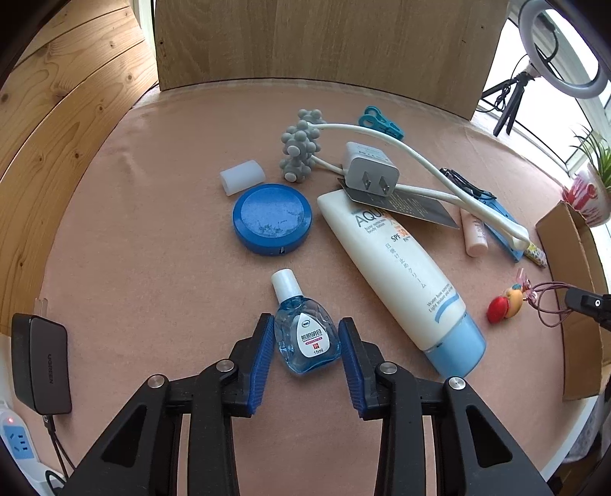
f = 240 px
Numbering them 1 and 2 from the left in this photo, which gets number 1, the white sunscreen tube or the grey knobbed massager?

The grey knobbed massager.

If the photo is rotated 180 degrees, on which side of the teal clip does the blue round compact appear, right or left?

Right.

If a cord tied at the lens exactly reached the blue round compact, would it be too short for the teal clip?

Yes.

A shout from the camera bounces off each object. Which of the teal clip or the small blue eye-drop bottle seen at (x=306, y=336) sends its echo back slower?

The teal clip.

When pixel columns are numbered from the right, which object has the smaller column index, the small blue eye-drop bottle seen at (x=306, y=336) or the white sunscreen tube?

The white sunscreen tube.

